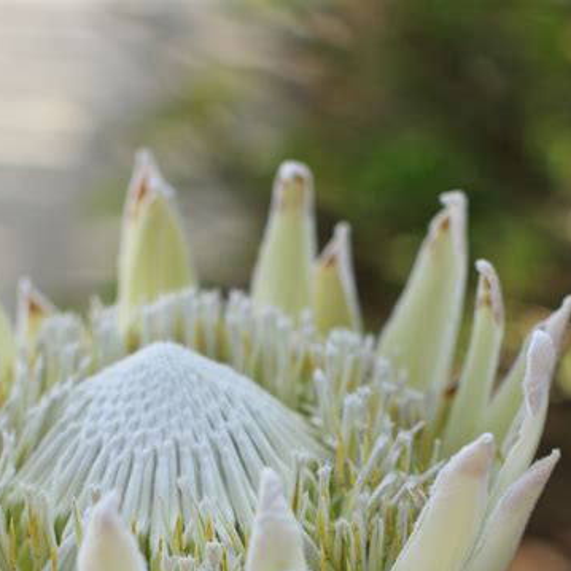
From the viewpoint of this photo, the white fuzzy dome at 169,441 is 396 millimeters away.
